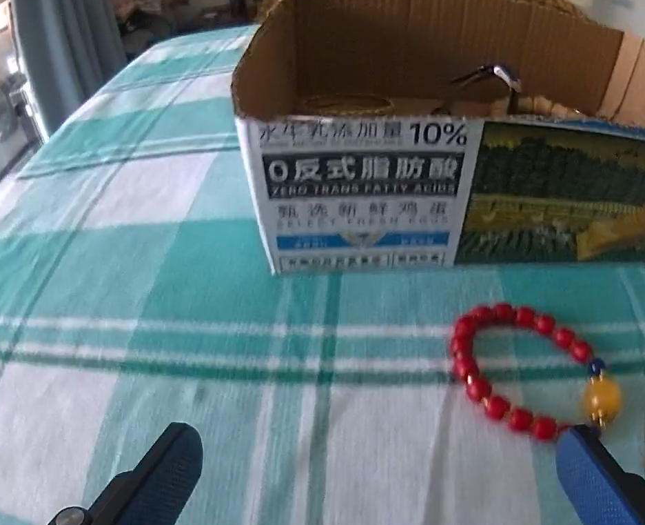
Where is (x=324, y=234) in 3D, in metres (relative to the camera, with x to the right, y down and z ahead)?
(0.001, -0.012, 0.183)

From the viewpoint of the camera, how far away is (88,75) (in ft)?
4.480

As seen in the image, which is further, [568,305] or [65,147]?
[65,147]

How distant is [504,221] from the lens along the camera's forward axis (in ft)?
0.569

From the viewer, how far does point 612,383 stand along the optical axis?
0.131 m

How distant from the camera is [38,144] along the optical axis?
150.1 cm

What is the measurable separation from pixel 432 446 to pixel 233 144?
0.789ft

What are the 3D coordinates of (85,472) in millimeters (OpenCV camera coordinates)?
(-97, 78, 134)

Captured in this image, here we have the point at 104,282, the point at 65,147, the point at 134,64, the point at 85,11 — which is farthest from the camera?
the point at 85,11

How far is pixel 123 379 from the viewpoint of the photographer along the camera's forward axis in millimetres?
165

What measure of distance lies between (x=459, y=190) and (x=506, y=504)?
120 millimetres

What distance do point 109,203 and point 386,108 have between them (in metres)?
0.210

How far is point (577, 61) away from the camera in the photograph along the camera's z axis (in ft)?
0.935

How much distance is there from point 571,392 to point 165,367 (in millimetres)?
168

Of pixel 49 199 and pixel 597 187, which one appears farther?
pixel 49 199

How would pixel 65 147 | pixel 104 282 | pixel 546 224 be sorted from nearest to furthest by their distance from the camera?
1. pixel 546 224
2. pixel 104 282
3. pixel 65 147

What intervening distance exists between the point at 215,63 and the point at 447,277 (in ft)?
1.303

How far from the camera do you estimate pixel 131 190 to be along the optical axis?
267 millimetres

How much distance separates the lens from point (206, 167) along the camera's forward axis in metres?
0.275

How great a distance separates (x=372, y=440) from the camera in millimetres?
140

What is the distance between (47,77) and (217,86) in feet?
4.547

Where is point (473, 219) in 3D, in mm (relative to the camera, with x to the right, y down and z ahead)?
(64, -19, 174)

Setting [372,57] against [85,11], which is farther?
[85,11]
